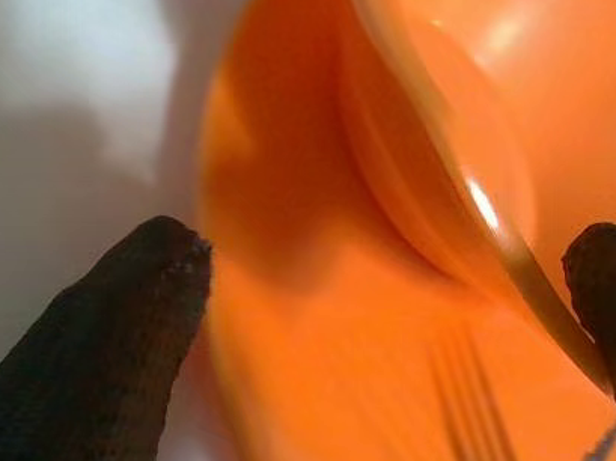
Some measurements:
The bowl seen at 511,77 closer than 350 millimeters to the lens?
Answer:
yes
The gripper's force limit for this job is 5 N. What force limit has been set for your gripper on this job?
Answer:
The gripper's force limit is 5 N.
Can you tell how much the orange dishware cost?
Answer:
No, I can't tell its price from the photo.
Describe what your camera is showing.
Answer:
Two dark gripper fingers are around shiny orange dishware, with one piece overlapping another above a pale surface.
Checking: how far is the bowl seen at 511,77 from the point at 426,264? Report lengths in mm. Roughly is fine.
Answer:
96 millimeters
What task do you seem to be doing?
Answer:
Handling or stacking dishes.
